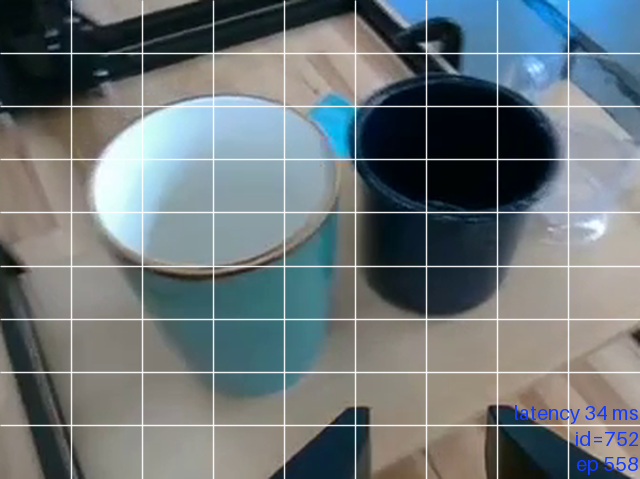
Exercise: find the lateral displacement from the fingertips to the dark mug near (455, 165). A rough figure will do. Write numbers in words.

three centimetres to the right

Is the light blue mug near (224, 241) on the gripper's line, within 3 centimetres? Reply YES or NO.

NO

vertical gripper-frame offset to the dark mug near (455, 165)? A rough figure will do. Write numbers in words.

two centimetres up

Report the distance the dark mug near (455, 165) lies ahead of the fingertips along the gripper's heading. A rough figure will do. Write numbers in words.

twenty-six centimetres

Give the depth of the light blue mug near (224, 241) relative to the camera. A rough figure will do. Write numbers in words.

twenty-two centimetres

